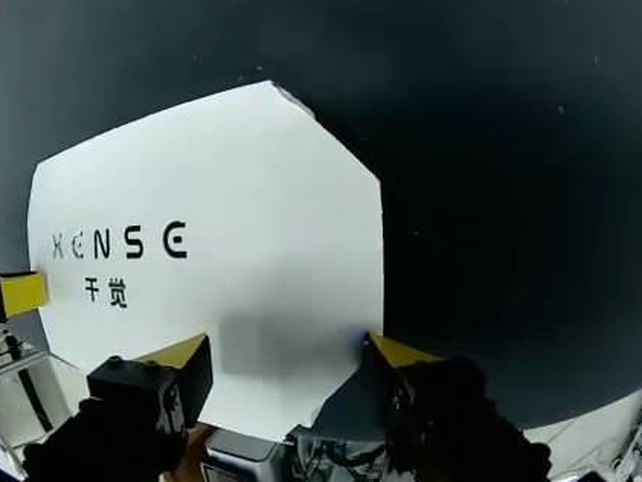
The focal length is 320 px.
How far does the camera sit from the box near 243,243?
11.8 cm.

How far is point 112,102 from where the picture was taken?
17.9 cm.

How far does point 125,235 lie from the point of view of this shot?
13.4 cm.

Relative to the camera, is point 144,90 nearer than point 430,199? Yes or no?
No.

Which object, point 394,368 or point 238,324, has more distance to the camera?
Point 238,324.

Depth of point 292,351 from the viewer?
11.7 cm.

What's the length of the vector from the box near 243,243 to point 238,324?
3.2 cm.

